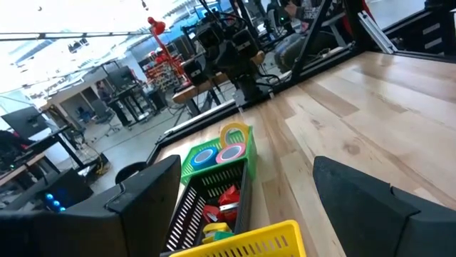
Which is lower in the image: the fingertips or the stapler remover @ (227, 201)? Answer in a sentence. In the image, the stapler remover @ (227, 201) appears lower than the fingertips.
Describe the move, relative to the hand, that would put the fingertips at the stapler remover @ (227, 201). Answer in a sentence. My fingers reach the stapler remover @ (227, 201) once I move 1.4 centimeters to the left, 16.6 centimeters down and 19.7 centimeters forward.
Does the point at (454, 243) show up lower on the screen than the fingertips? Yes.
